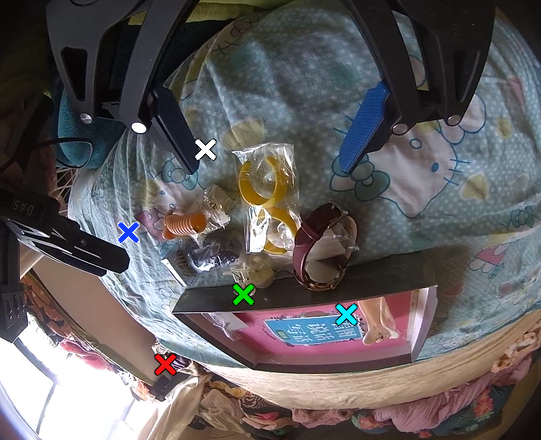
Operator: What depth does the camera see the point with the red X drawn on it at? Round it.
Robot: about 1.23m
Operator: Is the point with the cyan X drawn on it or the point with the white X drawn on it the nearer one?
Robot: the point with the white X drawn on it
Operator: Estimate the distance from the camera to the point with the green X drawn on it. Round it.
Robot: about 0.21m
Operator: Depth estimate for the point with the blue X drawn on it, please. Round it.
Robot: about 0.22m
